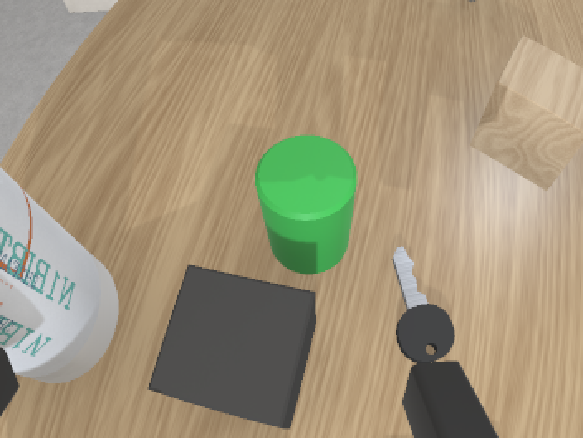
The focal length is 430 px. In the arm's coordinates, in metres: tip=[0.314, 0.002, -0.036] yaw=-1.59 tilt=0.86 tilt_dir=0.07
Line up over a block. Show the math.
Block: at (237, 345)
Where the gripper would land, going straight down: (209, 392)
Error right in the image: about 0.007 m
Error up in the image: about 0.012 m
Image right, in the arm's axes = (cos(yaw), sin(yaw)) = (cos(-1.59), sin(-1.59)) = (-0.019, -1.000)
Image up, in the arm's axes = (-sin(yaw), cos(yaw)) = (1.000, -0.019)
Move = error right * image right + error up * image up = 0.007 * (-0.019, -1.000) + 0.012 * (1.000, -0.019) = (0.012, -0.007) m
Target = tip + move = (0.314, 0.002) + (0.012, -0.007) = (0.326, -0.005) m
Distance to move = sqrt(0.012^2 + (-0.007)^2) = 0.014 m
Lined up to begin with (within 0.02 m)? 0.014 < 0.02, so yes
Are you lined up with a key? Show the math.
Key: at (419, 317)
Where the gripper would land, going straight down: (209, 392)
Error right in the image: about 0.062 m
Error up in the image: about 0.026 m
Image right, in the arm's axes = (cos(yaw), sin(yaw)) = (cos(-1.59), sin(-1.59)) = (-0.019, -1.000)
Image up, in the arm's axes = (-sin(yaw), cos(yaw)) = (1.000, -0.019)
Move = error right * image right + error up * image up = 0.062 * (-0.019, -1.000) + 0.026 * (1.000, -0.019) = (0.025, -0.062) m
Target = tip + move = (0.314, 0.002) + (0.025, -0.062) = (0.339, -0.060) m
Distance to move = sqrt(0.025^2 + (-0.062)^2) = 0.067 m
Lined up (within 0.02 m)? 0.067 >= 0.02, so no
